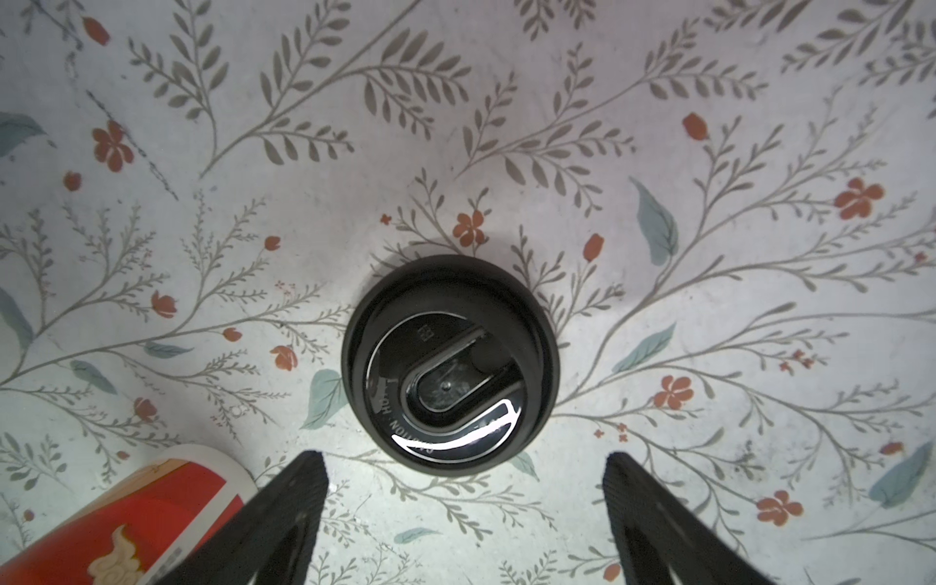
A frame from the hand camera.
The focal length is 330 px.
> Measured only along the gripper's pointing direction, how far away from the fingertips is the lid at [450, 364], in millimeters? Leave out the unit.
37
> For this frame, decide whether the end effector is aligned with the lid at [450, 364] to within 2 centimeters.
yes
